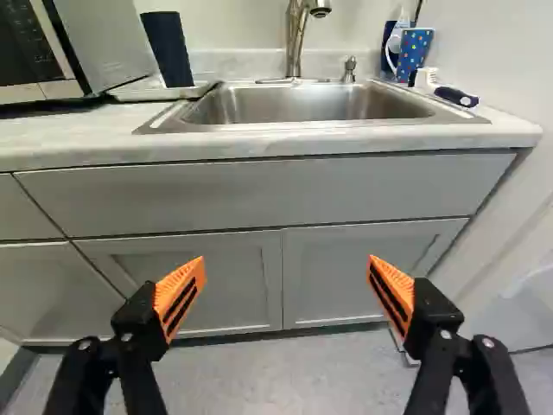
Quick check: how far is point <108, 81> from the pale tray located at <130, 92>?
A. 3.1cm B. 6.1cm
Answer: B
Which has the lower depth value, the faucet located at <295, 39> or the dark handle located at <457, 95>?
A. the faucet B. the dark handle
Answer: B
distance camera the pale tray located at <130, 92>
A. 34.3cm B. 49.2cm
Answer: B
Please tell me the depth of the sink located at <285, 106> as seen from the camera.
A. 15.3cm B. 70.7cm C. 152.2cm D. 32.9cm
Answer: B
Which sits in front relative to the camera, point <468, 65> or point <490, 14>?
A. point <490, 14> B. point <468, 65>
Answer: A
Report the depth value at the tall dark cup located at <168, 49>.
A. 175.7cm B. 48.3cm C. 92.1cm D. 25.3cm
Answer: B
